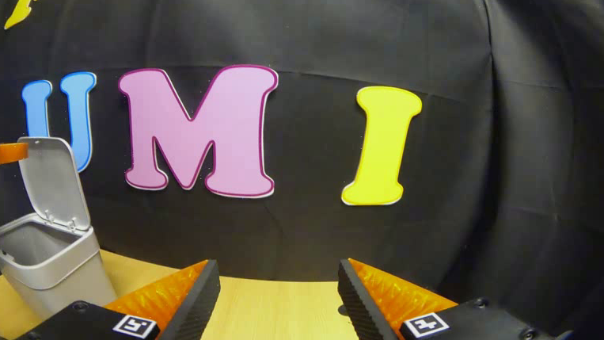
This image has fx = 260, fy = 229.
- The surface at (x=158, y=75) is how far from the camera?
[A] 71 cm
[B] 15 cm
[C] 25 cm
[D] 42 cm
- D
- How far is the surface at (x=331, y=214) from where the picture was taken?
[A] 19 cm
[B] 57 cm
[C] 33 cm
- B
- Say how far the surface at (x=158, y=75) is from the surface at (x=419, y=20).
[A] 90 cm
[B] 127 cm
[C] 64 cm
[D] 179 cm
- C
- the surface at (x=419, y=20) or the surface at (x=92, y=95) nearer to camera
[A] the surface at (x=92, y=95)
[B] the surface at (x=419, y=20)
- A
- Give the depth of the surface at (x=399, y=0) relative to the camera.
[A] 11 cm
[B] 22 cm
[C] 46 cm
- C
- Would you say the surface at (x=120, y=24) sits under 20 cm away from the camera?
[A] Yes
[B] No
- B
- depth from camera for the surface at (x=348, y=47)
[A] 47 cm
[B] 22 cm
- A
